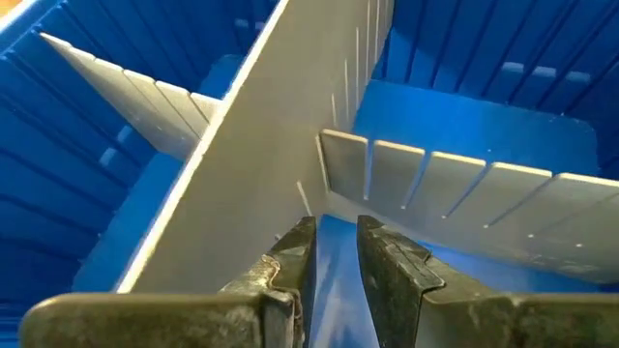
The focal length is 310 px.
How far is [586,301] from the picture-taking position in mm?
35

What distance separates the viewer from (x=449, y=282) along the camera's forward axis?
0.061 metres

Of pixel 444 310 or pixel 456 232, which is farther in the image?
pixel 456 232

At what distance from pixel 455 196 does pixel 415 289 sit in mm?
162

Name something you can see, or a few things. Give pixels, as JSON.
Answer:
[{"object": "divider", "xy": [243, 145]}]

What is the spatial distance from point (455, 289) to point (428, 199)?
6.69 inches

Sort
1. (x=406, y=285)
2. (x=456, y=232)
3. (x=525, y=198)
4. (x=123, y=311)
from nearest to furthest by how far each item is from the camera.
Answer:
(x=123, y=311), (x=406, y=285), (x=525, y=198), (x=456, y=232)

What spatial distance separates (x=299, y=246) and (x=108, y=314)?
0.049 metres

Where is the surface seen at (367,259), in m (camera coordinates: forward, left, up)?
(0.091, -0.016, -0.024)

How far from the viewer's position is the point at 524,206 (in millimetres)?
188

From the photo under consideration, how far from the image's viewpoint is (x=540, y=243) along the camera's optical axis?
0.725 feet

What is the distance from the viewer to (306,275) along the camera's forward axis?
0.069 metres

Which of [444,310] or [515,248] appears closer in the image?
[444,310]

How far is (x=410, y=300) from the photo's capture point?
0.206 ft

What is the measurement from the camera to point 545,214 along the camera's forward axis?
7.41 inches

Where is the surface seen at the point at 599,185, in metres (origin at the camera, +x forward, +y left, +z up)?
(0.150, -0.139, -0.004)

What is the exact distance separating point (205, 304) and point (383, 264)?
5.3 centimetres

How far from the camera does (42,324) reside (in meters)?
0.036
